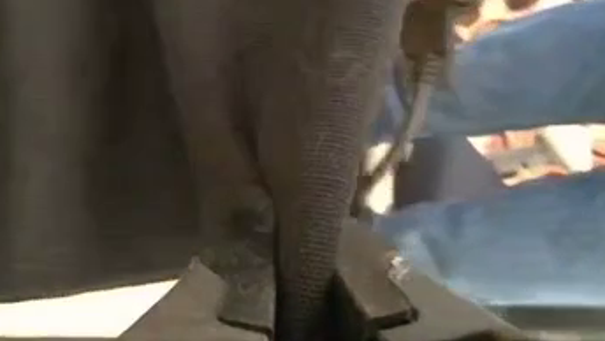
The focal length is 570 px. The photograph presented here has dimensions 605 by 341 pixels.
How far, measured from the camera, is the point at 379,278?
0.071m

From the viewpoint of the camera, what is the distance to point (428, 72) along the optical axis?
10.43 inches

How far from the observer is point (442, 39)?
10.24 inches

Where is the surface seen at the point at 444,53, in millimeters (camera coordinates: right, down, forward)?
(62, -53, 261)

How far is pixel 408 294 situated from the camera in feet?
0.221

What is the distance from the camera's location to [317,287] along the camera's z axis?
0.247ft

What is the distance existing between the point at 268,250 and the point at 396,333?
0.080 feet

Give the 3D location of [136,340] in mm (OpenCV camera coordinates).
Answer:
(-10, 11, 35)

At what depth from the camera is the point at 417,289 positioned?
6.9cm

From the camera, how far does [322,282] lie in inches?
2.94

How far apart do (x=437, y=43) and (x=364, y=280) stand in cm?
21.0

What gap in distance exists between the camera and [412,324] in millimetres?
61

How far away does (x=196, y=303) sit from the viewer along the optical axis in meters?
0.063

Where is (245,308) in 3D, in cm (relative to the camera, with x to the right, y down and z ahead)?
(-0.6, 1.5, 6.3)
